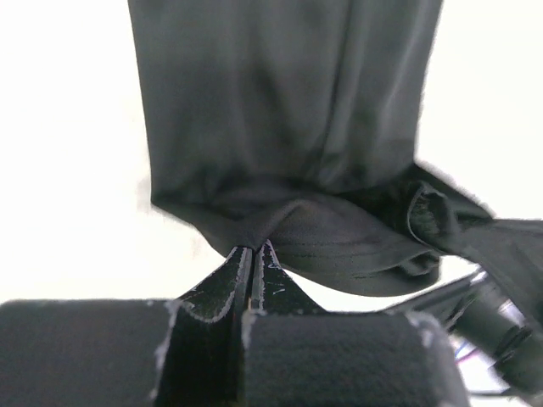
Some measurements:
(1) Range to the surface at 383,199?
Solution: 22.3 centimetres
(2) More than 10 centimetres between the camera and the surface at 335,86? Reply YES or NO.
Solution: YES
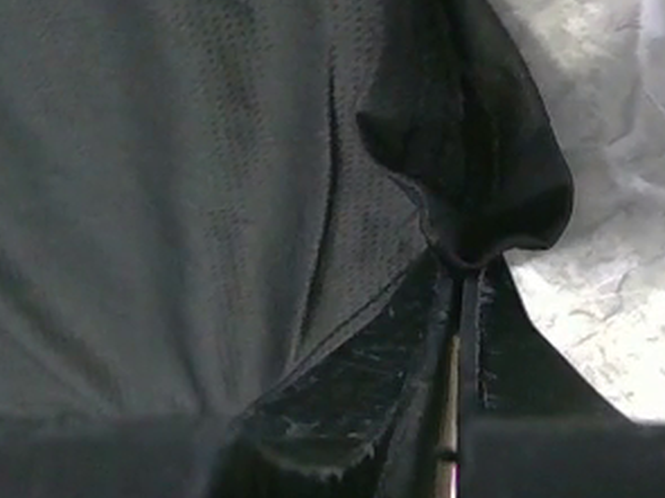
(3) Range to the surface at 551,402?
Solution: 8.1 centimetres
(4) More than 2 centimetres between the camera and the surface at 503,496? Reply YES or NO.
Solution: YES
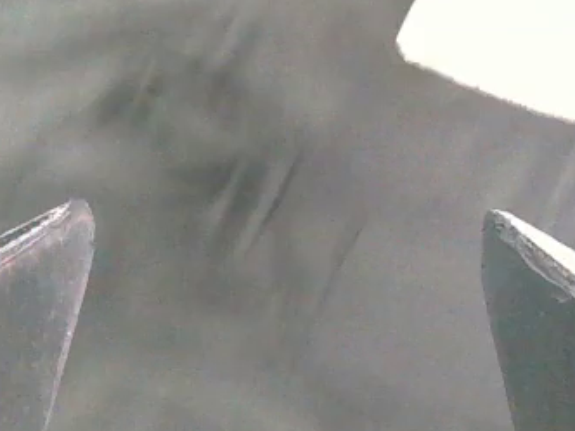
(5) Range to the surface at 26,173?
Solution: 26.9 centimetres
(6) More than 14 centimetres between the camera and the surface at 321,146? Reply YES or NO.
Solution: YES
